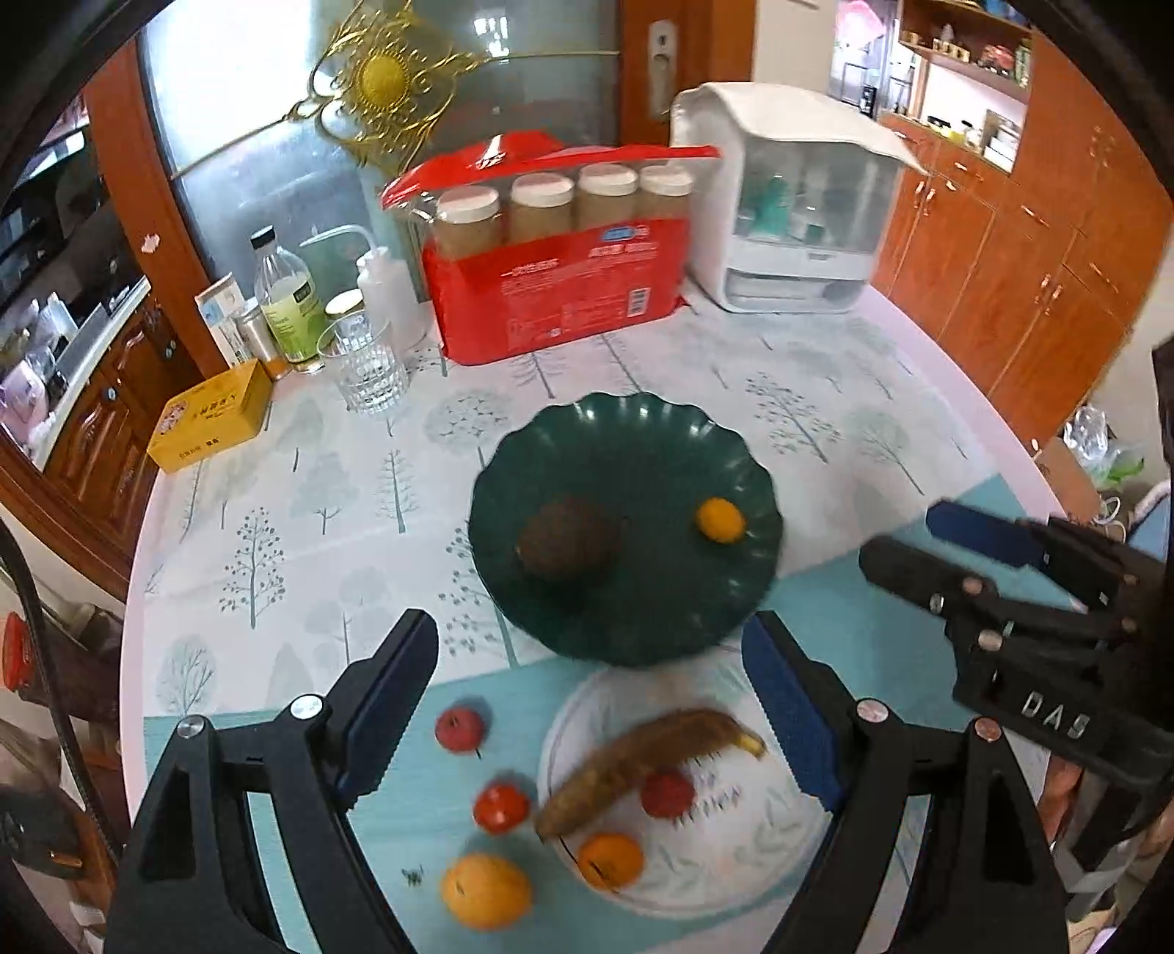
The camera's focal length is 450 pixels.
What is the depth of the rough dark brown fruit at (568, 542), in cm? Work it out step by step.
Real span ≈ 6.3 cm
Endpoints: (549, 581), (590, 500)
Span in pixels = √((590 - 549)² + (581 - 500)²) = 91 px
Distance from the camera = focal length · real span / span in pixels = 450 · 6.3 / 91 = 31.2 cm
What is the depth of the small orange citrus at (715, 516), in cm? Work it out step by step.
Real span ≈ 4.1 cm
Endpoints: (702, 503), (740, 540)
Span in pixels = √((740 - 702)² + (540 - 503)²) = 53 px
Distance from the camera = focal length · real span / span in pixels = 450 · 4.1 / 53 = 34.8 cm
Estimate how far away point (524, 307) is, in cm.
42.6
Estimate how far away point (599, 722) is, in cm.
27.8
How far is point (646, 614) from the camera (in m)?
0.315
